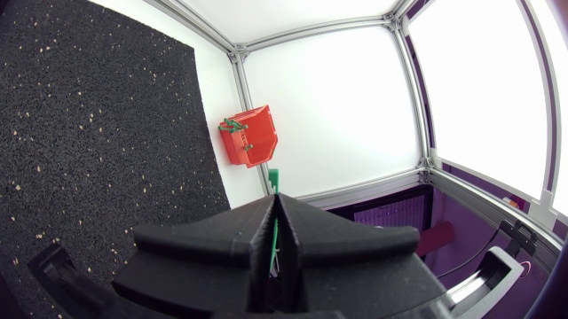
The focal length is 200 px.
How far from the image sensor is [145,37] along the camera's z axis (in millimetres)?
285

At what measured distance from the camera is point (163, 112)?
1.075ft

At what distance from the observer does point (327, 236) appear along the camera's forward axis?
4.4 centimetres

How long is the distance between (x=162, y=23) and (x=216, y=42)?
295 mm

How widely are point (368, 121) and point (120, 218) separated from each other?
86.3 cm

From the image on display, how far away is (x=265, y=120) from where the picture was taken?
28.96 inches

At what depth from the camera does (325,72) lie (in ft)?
2.590

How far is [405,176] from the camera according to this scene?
0.749m

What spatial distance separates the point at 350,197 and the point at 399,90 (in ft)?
1.698

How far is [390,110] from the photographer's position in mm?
761

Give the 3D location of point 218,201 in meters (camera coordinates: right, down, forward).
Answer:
(-0.135, 0.136, 0.453)

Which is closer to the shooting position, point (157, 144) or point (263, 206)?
point (263, 206)

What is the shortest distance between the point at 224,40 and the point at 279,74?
27.9cm

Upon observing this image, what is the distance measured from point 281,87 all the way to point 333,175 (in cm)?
43.6

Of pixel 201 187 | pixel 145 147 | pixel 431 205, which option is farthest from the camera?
pixel 431 205

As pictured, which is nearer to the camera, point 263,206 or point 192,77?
point 263,206

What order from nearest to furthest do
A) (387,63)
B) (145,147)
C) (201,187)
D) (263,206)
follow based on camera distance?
1. (263,206)
2. (145,147)
3. (201,187)
4. (387,63)

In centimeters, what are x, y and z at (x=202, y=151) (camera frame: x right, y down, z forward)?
(-16.7, 1.7, 44.0)

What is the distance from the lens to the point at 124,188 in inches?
8.25

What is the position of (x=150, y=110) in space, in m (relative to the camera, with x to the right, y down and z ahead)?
(-0.212, -0.058, 0.291)

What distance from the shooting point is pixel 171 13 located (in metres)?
0.381

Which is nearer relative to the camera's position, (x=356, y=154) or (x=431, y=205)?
(x=356, y=154)

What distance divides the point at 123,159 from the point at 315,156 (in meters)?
0.729
